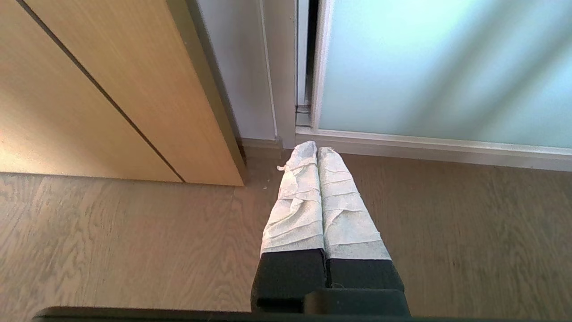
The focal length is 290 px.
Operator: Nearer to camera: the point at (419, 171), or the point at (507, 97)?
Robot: The point at (507, 97).
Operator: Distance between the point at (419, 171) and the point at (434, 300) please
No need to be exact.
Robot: About 30 cm.
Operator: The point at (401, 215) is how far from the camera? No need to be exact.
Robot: About 70 cm.
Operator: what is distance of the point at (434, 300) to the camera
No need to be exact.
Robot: About 62 cm.
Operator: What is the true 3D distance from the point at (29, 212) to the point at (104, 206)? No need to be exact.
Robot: About 19 cm.
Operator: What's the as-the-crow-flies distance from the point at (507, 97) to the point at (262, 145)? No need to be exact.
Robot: About 52 cm.
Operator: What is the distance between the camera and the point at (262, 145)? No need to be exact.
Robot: About 72 cm.
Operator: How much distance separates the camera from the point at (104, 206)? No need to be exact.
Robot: About 71 cm.
